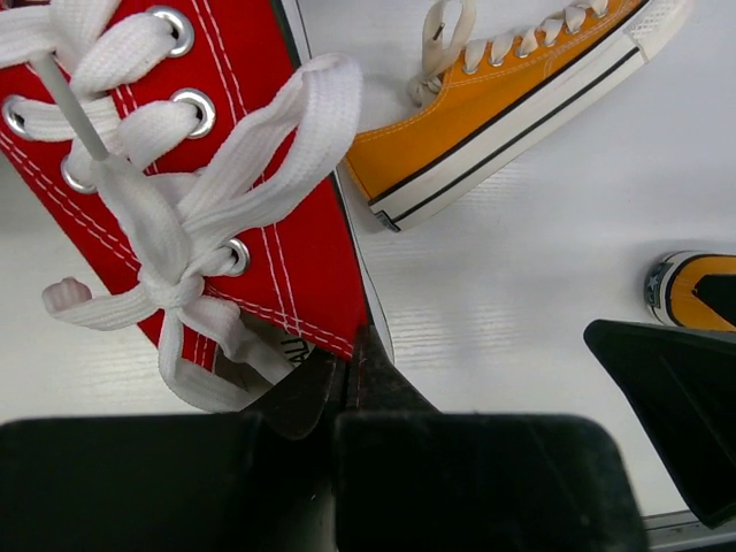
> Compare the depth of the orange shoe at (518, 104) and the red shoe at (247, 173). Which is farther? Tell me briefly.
My answer is the orange shoe.
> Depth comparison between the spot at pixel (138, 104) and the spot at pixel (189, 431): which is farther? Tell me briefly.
I think the spot at pixel (138, 104).
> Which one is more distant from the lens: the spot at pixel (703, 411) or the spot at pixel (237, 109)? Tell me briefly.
The spot at pixel (703, 411) lies farther out.
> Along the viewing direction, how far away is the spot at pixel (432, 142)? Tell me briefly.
Estimated at 270 millimetres.
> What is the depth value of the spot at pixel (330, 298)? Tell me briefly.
Roughly 130 millimetres from the viewpoint.
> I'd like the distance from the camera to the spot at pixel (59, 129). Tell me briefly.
It's 120 millimetres away.
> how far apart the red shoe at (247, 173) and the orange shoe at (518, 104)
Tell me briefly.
206 millimetres or so.
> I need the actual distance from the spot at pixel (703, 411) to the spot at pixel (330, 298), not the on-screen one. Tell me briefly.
Around 131 millimetres, point to point.
